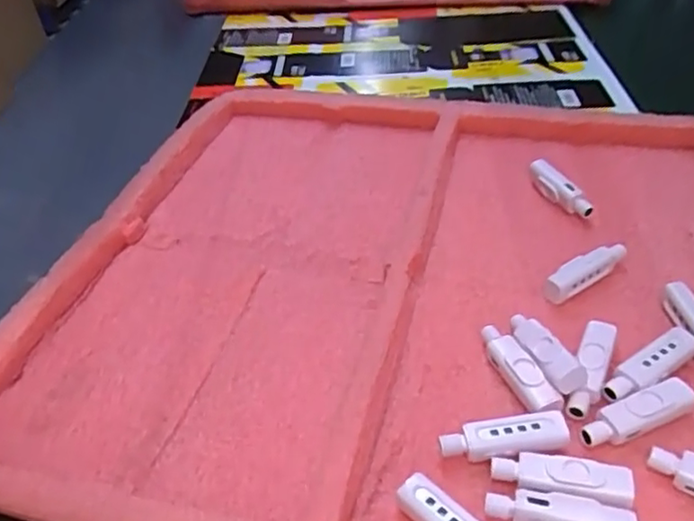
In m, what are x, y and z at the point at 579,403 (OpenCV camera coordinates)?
(0.110, 0.068, 0.295)

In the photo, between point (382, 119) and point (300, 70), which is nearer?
point (382, 119)

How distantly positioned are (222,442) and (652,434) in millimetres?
199

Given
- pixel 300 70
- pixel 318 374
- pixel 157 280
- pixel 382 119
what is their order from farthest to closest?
pixel 300 70
pixel 382 119
pixel 157 280
pixel 318 374

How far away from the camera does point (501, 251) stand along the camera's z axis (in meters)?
0.384

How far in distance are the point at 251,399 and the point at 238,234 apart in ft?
0.432

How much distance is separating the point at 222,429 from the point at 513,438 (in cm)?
13.7

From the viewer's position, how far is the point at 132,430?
30.3 centimetres

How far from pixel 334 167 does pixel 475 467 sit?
259 millimetres

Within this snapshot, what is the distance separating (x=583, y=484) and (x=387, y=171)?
268 mm

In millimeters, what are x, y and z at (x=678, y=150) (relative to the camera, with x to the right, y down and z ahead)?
(245, -81, 462)

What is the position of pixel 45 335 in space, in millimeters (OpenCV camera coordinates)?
(-171, 42, 354)

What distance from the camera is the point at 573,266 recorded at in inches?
13.88

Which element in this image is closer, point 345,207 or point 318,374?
point 318,374

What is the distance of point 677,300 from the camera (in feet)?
1.080

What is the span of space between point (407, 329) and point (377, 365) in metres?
0.040

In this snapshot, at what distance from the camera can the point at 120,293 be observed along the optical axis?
37.8 cm

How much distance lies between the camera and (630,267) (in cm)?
37.2

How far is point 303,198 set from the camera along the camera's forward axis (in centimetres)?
44.0

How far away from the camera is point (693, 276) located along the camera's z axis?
1.201 feet

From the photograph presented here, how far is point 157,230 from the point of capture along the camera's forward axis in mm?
421

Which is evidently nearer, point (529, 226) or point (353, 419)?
point (353, 419)

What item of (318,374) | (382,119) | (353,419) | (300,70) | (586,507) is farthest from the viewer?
(300,70)
